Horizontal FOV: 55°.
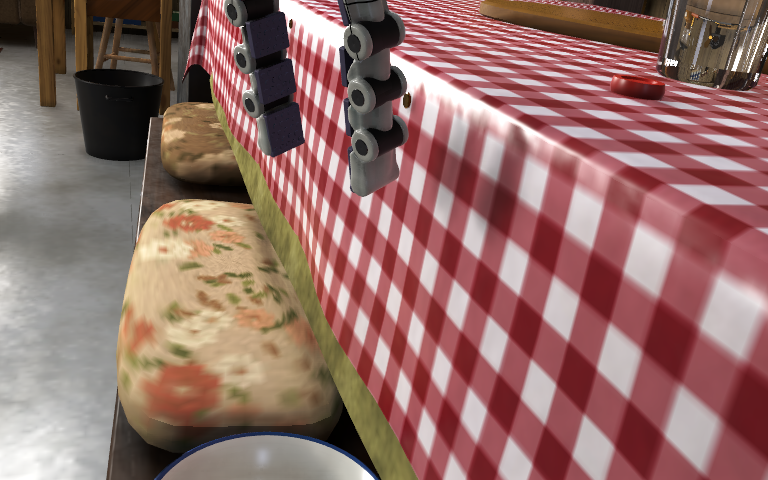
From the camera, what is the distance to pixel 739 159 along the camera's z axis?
0.30 m

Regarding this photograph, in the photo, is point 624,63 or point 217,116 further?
point 217,116

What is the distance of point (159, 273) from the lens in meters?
0.69

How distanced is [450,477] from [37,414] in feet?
3.64

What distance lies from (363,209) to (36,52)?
4356 millimetres

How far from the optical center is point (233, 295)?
66.8cm

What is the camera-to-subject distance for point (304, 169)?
0.68 m

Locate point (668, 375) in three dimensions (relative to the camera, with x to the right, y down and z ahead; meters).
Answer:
(0.092, 0.044, 0.237)

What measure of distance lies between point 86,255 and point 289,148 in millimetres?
1638

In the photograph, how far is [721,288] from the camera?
0.22 metres

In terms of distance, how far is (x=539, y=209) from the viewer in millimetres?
311

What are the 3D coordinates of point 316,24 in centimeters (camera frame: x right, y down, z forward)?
(-6.0, -19.3, 65.6)

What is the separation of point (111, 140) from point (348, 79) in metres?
2.45

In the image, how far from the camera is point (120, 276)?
1787 mm

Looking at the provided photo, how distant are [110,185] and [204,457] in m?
2.06

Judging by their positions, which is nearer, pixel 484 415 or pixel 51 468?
pixel 484 415

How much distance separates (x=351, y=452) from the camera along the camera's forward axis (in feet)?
1.91

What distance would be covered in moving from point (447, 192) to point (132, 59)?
11.085ft

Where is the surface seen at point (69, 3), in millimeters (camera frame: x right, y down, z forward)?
(-2192, -1648, 5115)

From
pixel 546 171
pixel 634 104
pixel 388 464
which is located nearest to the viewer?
pixel 546 171

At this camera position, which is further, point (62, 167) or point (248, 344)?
point (62, 167)

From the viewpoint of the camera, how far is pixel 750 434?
20.5cm

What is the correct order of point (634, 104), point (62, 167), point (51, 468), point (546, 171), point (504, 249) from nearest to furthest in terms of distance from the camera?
point (546, 171), point (504, 249), point (634, 104), point (51, 468), point (62, 167)
